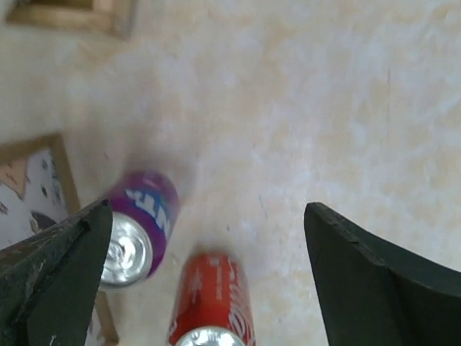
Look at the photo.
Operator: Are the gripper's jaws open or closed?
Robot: open
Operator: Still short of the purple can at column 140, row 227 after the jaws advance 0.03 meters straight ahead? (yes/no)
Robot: Yes
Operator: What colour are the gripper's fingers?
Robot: black
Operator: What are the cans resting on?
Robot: a pale mottled surface
